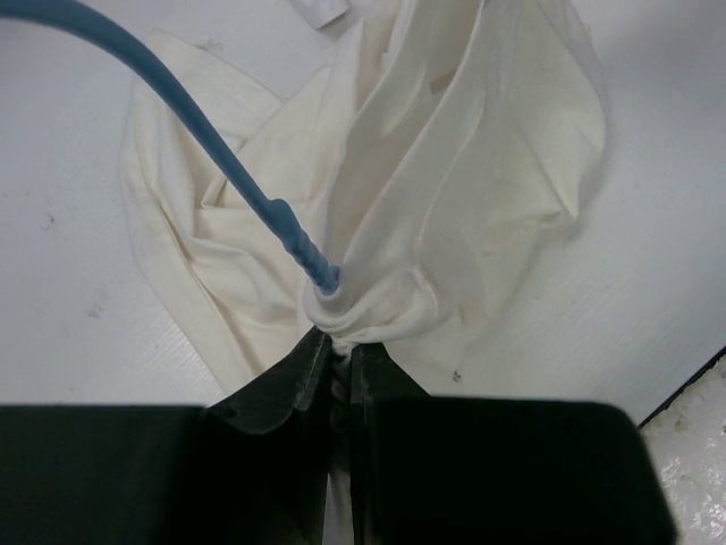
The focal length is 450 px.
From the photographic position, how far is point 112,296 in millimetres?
350

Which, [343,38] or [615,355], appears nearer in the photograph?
[615,355]

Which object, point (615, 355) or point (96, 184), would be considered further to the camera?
point (96, 184)

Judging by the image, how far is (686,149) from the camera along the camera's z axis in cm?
31.8

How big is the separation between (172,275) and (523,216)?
0.855 ft

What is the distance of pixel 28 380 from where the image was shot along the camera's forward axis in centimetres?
34.8

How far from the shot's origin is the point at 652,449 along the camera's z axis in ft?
0.955

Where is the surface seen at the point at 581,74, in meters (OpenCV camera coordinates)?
(0.144, -0.132, 0.283)

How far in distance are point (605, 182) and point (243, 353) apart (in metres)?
0.295

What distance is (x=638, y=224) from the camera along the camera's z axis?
0.314 metres

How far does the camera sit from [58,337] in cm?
35.1

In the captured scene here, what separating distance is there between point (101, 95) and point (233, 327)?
236 mm

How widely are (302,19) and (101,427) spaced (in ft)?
1.327

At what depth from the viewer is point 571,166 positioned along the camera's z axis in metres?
0.281

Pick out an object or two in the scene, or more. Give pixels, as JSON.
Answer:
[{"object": "light-blue hanger", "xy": [227, 159]}]

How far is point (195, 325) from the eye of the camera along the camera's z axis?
0.338m

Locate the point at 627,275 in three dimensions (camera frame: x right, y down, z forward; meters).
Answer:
(0.190, -0.003, 0.310)

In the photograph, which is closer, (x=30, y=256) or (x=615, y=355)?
(x=615, y=355)
